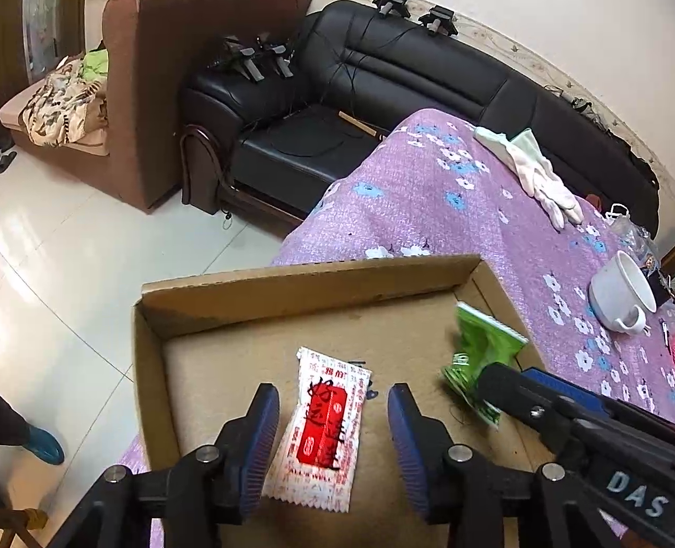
From the green snack packet at (483, 348) to the shallow cardboard box at (284, 289) it is 11.6 cm.
The brown sofa at (153, 87) appears at a camera distance of 78.1 cm.
The distance separating the spot at (157, 87) and the brown sofa at (153, 87) is roughly 1.7 cm.
Depth-wise, of the green snack packet at (483, 348) and the spot at (420, 155), the nearer is the green snack packet at (483, 348).
Looking through the camera, the red-and-white snack packet at (319, 426) is about 12.9 cm away.
The spot at (282, 110) appears at a camera distance of 103.8 cm.
From where the picture was taken, the black sofa at (389, 72) is about 111.9 cm away.
